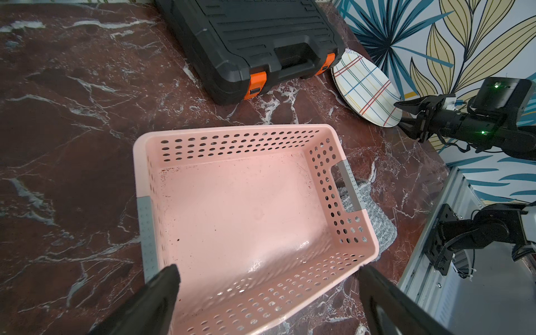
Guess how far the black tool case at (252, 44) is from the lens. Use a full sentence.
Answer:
The depth of the black tool case is 0.325 meters.
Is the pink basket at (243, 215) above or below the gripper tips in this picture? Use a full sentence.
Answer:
The pink basket at (243, 215) appears above the gripper tips in the picture.
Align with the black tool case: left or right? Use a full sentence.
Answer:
Aligning the TCP with the black tool case requires a shift to the left.
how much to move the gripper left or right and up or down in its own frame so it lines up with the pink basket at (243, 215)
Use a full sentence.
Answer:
To center the pink basket at (243, 215) on the tool axis, the gripper moves 0.039 meters left and 0.111 meters down.
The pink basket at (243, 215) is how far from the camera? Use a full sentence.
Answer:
Along the camera's viewing axis, the pink basket is 0.298 meters out.
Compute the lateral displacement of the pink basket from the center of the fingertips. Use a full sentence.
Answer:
The left-right offset of the pink basket with respect to the end effector is 0.039 meters left.
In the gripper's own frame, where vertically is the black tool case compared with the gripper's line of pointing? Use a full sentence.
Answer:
From the hand camera's perspective, the black tool case is offset from the gripper centerline by 0.118 meters up.
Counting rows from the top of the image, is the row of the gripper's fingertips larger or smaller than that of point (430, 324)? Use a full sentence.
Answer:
The row number is smaller for the gripper's fingertips.
